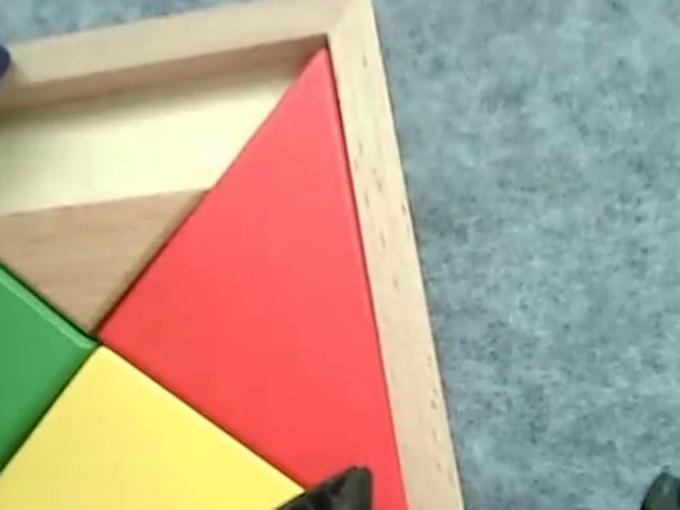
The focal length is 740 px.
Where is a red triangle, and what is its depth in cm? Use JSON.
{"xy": [247, 316], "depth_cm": 13.4}
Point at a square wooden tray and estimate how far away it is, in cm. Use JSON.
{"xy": [139, 109], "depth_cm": 14.8}
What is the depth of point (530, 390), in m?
0.142
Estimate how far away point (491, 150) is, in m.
0.150
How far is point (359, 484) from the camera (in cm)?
11.4
